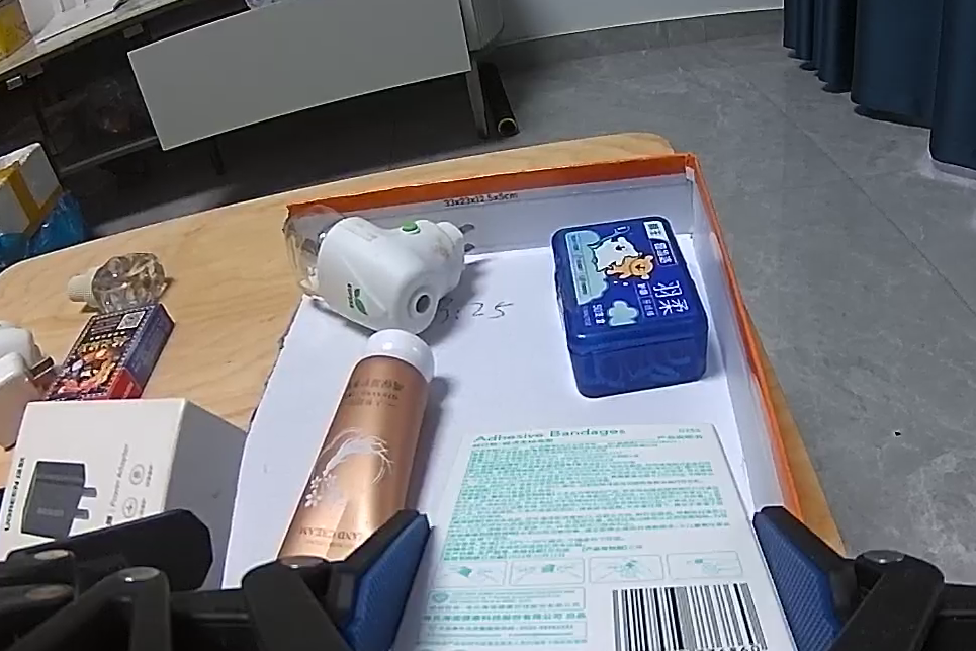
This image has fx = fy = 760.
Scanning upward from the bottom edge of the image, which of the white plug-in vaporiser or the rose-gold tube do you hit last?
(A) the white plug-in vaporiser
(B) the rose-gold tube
(A)
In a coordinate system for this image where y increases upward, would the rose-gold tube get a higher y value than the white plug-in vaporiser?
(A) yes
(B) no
(B)
